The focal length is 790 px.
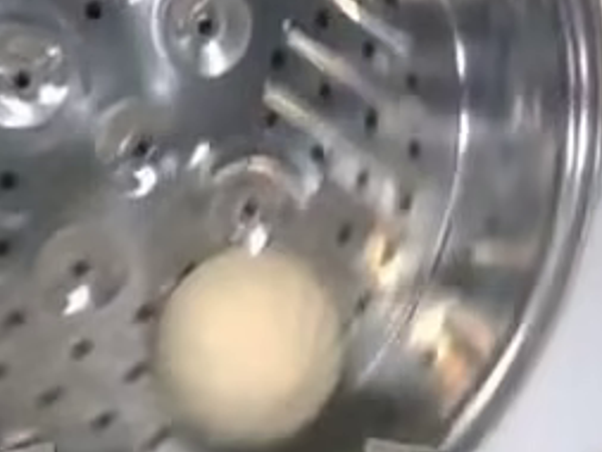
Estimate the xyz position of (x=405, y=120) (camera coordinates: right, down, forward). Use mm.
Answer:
(42, -44, 343)

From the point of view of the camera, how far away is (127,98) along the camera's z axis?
0.293 metres

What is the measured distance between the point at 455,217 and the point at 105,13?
0.539 feet

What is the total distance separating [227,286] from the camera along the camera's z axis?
0.282 m

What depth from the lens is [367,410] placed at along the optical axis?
313 millimetres

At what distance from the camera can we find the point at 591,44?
0.954 ft

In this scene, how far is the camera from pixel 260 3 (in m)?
0.312

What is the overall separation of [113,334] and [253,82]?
0.113 meters

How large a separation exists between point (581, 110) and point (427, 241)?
81mm

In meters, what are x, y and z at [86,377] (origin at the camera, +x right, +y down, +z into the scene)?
(-0.084, 0.059, 0.296)

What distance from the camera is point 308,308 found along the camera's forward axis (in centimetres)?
29.1

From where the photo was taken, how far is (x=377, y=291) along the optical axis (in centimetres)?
34.2

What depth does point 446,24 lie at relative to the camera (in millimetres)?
336

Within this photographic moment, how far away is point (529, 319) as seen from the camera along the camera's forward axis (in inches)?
11.91

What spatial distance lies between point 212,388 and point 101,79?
12.1cm

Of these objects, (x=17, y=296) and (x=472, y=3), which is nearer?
(x=17, y=296)

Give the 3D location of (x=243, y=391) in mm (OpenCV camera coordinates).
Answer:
(-21, 59, 278)

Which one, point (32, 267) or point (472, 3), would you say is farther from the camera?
point (472, 3)

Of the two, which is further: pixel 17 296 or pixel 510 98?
pixel 510 98

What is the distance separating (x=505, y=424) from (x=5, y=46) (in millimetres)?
449

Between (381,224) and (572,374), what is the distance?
32.4cm
